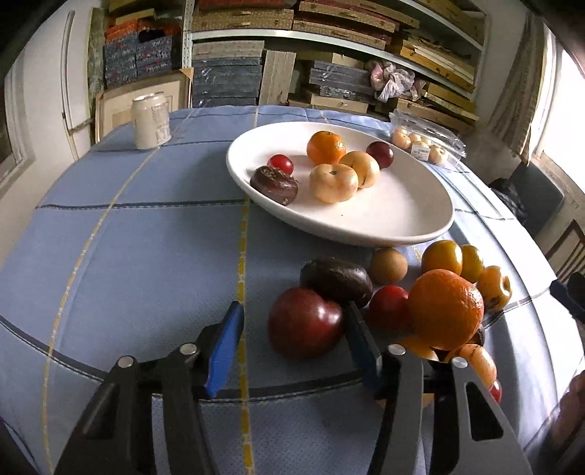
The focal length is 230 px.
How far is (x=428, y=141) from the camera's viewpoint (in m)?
0.395

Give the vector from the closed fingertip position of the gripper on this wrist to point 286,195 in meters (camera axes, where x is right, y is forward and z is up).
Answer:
(-0.005, 0.046, 0.077)

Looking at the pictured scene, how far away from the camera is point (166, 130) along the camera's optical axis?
27.8 cm

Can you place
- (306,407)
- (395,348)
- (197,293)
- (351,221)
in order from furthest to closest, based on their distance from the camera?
(351,221) > (197,293) > (306,407) > (395,348)

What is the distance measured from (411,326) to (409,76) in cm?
148.8

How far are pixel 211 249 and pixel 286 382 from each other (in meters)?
0.109

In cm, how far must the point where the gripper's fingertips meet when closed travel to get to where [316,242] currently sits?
6.7

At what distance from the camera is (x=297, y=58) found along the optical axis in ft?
3.149

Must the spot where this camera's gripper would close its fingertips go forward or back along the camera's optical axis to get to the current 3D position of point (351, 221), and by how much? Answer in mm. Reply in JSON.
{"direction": "forward", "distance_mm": 64}

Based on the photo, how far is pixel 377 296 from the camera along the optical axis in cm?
12.8

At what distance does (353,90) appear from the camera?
1.018m

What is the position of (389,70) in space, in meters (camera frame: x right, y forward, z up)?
(0.562, 0.912, 1.042)

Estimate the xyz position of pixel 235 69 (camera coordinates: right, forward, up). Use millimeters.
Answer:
(-310, 891, 959)

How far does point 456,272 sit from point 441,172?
1.037ft

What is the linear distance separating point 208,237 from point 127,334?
9.8cm

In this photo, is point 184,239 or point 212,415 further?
point 184,239

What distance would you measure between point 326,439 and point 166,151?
0.369 metres

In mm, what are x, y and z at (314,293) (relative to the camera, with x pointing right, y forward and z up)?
(10, 110, -22)

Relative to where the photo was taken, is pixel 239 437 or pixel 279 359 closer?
pixel 239 437

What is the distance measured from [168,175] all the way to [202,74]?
1.120 meters

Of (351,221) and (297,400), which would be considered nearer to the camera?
(297,400)

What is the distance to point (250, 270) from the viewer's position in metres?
0.155

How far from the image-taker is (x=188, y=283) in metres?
0.141

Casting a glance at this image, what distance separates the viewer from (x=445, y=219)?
0.181m

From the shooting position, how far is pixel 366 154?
21.3cm

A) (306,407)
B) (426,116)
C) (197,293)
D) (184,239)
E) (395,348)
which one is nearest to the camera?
(395,348)

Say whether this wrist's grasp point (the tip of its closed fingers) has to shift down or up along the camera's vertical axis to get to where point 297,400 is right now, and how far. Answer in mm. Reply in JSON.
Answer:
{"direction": "down", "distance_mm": 47}
